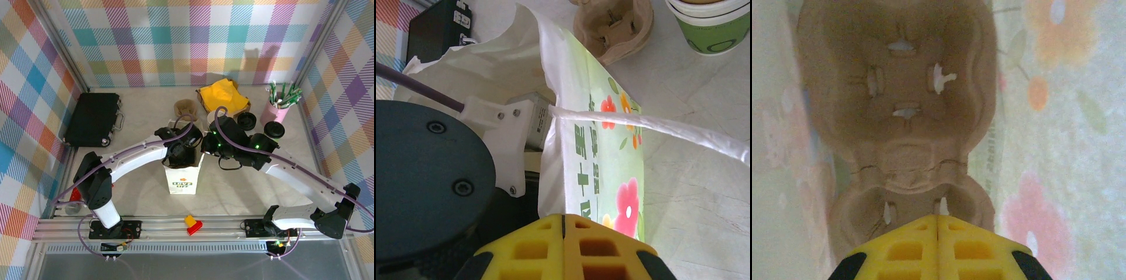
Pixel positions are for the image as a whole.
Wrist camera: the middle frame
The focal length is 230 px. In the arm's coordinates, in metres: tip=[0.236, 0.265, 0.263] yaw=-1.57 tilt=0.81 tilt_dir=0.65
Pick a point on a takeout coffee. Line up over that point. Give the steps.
Takeout coffee: pixel (712, 30)
Spot straight below the gripper: (665, 191)
Error right in the picture ≈ 0.066 m
Error up in the picture ≈ 0.155 m
Picture right, in the arm's axes = (cos(yaw), sin(yaw)) = (cos(-1.57), sin(-1.57)) = (0.001, -1.000)
Picture up, in the arm's axes = (-sin(yaw), cos(yaw)) = (1.000, 0.001)
Move = error right · picture right + error up · picture up = 0.066 · (0.001, -1.000) + 0.155 · (1.000, 0.001) = (0.155, -0.066) m
New position = tip + move = (0.236, 0.265) + (0.155, -0.066) = (0.391, 0.199) m
Distance to move = √(0.155² + (-0.066)²) = 0.168 m
Lined up to begin with (within 0.02 m)? 0.168 ≥ 0.02, so no
